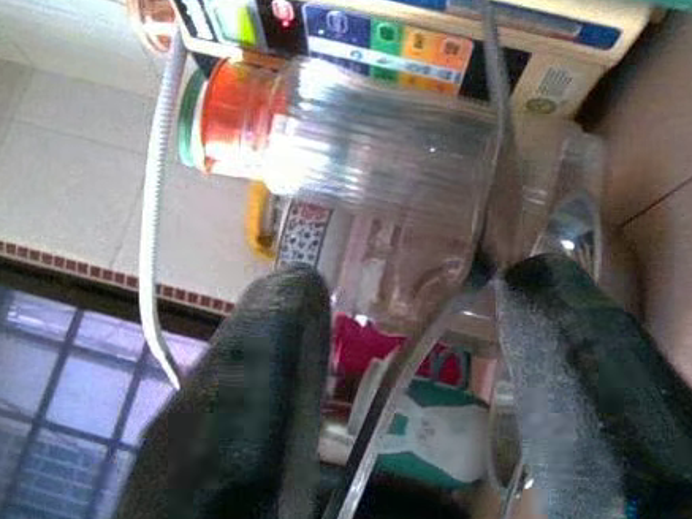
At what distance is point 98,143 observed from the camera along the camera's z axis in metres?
0.993

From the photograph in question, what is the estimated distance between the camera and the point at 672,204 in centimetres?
27.3

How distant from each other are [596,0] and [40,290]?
962mm

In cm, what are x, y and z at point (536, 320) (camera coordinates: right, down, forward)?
(2.5, 0.8, 8.1)

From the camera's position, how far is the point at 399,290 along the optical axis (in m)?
0.458

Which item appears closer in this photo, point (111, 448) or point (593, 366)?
point (593, 366)

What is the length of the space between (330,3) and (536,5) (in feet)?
0.379

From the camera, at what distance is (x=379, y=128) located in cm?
41.8

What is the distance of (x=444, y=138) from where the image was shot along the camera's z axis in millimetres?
412

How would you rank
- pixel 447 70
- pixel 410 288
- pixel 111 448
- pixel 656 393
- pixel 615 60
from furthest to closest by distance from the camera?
pixel 111 448 > pixel 410 288 > pixel 447 70 > pixel 615 60 > pixel 656 393

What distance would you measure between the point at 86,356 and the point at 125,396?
9.5cm

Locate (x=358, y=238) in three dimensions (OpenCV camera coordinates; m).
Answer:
(0.010, -0.016, 0.468)

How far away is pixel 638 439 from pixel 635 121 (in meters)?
0.325

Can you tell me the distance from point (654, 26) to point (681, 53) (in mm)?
54

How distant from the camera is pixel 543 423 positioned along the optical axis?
7.9 cm

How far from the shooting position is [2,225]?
0.984 meters

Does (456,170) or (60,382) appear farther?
(60,382)

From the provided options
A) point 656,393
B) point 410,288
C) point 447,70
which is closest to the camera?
point 656,393

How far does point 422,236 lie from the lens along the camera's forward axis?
0.455 meters

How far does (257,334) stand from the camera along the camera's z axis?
7.3 cm

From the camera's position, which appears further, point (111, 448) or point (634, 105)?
point (111, 448)

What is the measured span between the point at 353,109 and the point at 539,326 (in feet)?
1.156

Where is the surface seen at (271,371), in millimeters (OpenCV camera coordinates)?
(-8, 12, 68)
